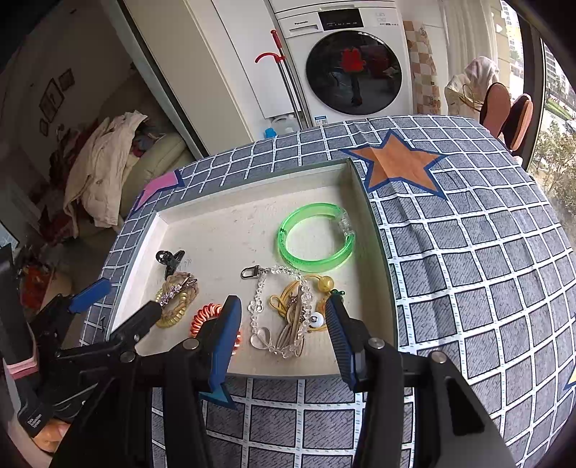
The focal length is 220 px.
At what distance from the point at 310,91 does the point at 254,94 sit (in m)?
0.318

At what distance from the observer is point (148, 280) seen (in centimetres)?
26.3

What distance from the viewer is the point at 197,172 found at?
0.396m

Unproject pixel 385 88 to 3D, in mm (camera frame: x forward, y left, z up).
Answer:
(824, -524, 804)

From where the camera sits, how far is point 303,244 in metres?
0.216

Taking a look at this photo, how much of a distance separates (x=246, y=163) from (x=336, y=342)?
1.085 ft

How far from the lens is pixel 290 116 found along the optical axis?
1122 mm

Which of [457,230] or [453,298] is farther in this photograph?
[457,230]

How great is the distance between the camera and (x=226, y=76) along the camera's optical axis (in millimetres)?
720

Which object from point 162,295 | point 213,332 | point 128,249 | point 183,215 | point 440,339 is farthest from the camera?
point 128,249

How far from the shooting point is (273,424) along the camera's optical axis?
0.424 ft

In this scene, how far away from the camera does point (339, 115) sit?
1025 mm

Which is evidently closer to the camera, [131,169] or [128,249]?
[128,249]

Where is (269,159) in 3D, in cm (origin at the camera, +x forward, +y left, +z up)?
(33.9, 2.0, 14.0)

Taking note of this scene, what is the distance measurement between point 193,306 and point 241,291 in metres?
0.057

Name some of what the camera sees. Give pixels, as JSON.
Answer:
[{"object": "bead chain", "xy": [268, 317]}]

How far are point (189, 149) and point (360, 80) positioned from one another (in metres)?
0.983

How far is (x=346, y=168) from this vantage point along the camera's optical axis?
0.233 meters
